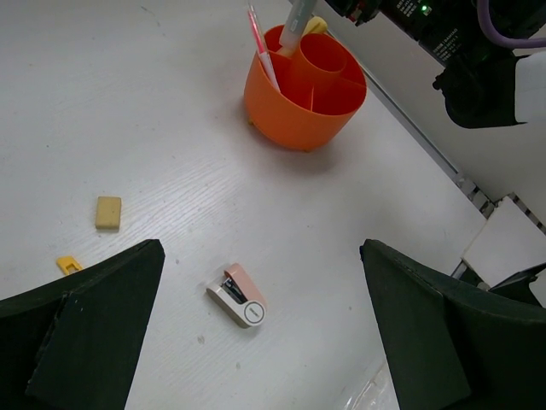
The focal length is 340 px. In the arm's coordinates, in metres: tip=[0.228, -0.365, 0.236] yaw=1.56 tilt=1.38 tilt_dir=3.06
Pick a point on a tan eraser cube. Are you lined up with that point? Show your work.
Tan eraser cube: at (108, 205)
Going straight down, the gripper lands at: (197, 323)
Error right in the image ≈ -0.105 m
Error up in the image ≈ 0.109 m
Image right, in the arm's axes = (cos(yaw), sin(yaw)) = (cos(1.56), sin(1.56)) = (0.011, 1.000)
Image up, in the arm's axes = (-sin(yaw), cos(yaw)) = (-1.000, 0.011)
Move = error right × image right + error up × image up = -0.105 × (0.011, 1.000) + 0.109 × (-1.000, 0.011) = (-0.110, -0.104) m
New position = tip + move = (0.228, -0.365) + (-0.110, -0.104) = (0.118, -0.469) m
Distance to move = √((-0.110)² + (-0.104)²) = 0.151 m
Lined up (within 0.02 m)? 0.151 ≥ 0.02, so no
